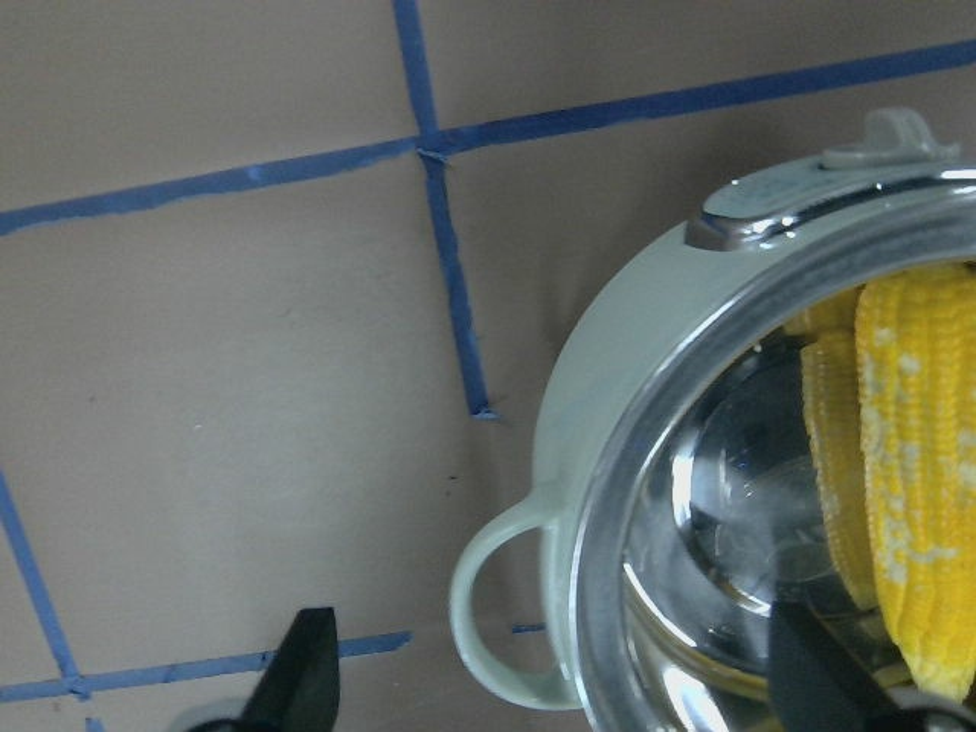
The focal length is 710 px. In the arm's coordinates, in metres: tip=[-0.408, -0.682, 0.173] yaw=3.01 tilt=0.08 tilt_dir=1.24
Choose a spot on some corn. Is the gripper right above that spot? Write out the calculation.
Corn: pixel (828, 362)
Spot straight below the gripper: (537, 523)
Offset right in the image ≈ 0.118 m
Offset up in the image ≈ 0.034 m
Image right, in the arm's axes = (cos(yaw), sin(yaw)) = (cos(3.01), sin(3.01)) = (-0.991, 0.131)
Image up, in the arm's axes = (-sin(yaw), cos(yaw)) = (-0.131, -0.991)
Move = offset right × image right + offset up × image up = 0.118 × (-0.991, 0.131) + 0.034 × (-0.131, -0.991) = (-0.121, -0.018) m
New position = tip + move = (-0.408, -0.682) + (-0.121, -0.018) = (-0.529, -0.700) m
Distance to move = √((-0.121)² + (-0.018)²) = 0.122 m
Lined up (within 0.02 m)? 0.122 ≥ 0.02, so no
